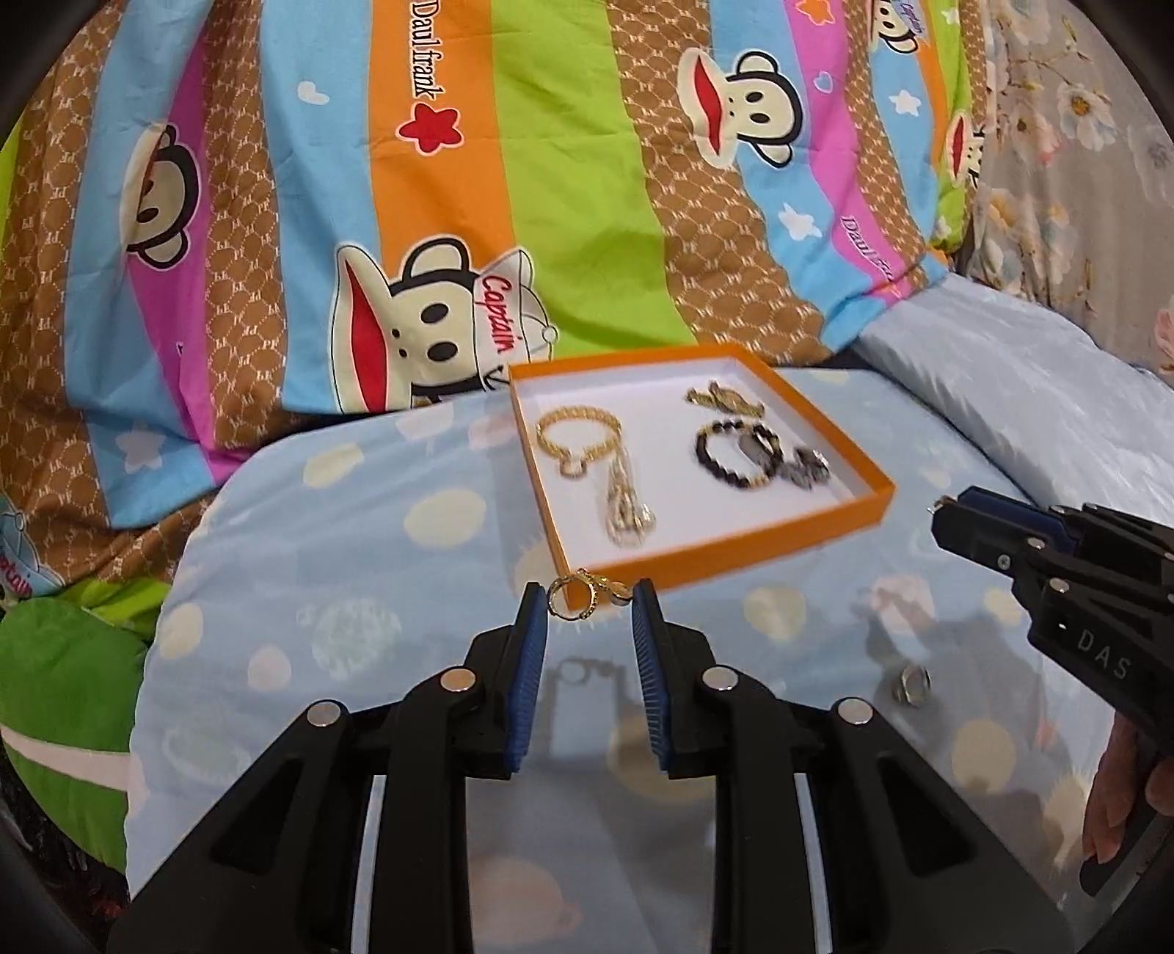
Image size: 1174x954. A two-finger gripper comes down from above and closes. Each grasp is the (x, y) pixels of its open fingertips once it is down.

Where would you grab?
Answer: [[528, 433], [635, 443]]

